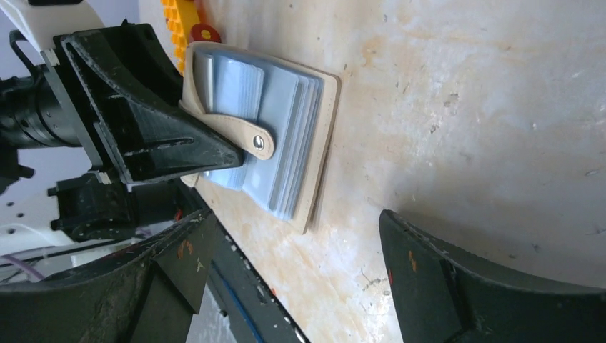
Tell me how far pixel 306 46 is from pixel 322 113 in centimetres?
4.2

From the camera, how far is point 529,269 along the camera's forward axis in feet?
0.346

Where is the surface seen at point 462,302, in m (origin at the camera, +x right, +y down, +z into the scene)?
(0.038, 0.030, 0.072)

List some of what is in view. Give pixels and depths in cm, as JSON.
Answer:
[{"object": "yellow toy", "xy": [182, 29], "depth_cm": 28.7}, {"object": "blue pockets", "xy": [286, 121], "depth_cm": 18.2}]

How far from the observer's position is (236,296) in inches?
13.64

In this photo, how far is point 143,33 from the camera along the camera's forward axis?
0.222m

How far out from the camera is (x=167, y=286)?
9.6 cm

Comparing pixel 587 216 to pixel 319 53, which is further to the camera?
pixel 319 53

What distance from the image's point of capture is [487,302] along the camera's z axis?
0.063 m

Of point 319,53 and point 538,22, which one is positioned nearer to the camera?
point 538,22

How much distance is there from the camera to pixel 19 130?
0.229 metres

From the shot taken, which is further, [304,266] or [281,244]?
[281,244]

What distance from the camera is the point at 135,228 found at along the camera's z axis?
0.430 meters

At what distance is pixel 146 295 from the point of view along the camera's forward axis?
0.083 metres

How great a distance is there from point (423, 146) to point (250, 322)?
271 millimetres

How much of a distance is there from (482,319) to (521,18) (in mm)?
92

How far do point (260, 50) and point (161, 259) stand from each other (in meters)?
0.183

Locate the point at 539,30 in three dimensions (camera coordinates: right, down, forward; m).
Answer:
(0.072, -0.044, 0.094)
